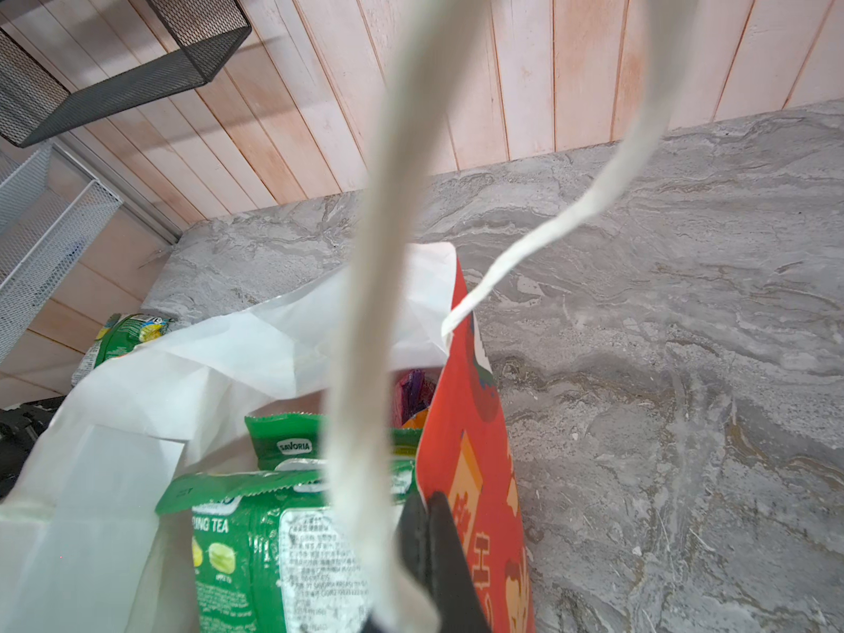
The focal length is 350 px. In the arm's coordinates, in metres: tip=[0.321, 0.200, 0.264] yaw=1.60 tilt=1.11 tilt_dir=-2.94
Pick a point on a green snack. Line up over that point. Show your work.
Green snack: pixel (281, 578)
Spot straight below the gripper: (521, 554)
Error right in the image ≈ -0.072 m
Error up in the image ≈ -0.014 m
Image right, in the arm's axes = (cos(yaw), sin(yaw)) = (cos(1.60), sin(1.60)) = (-0.029, 1.000)
Image up, in the arm's axes = (-sin(yaw), cos(yaw)) = (-1.000, -0.029)
Move = error right · image right + error up · image up = -0.072 · (-0.029, 1.000) + (-0.014) · (-1.000, -0.029) = (0.016, -0.072) m
New position = tip + move = (0.321, 0.200) + (0.016, -0.072) = (0.337, 0.128) m
Length of the move = √(0.016² + (-0.072)²) = 0.074 m
Lined up before the move (within 0.02 m)? 0.074 ≥ 0.02, so no
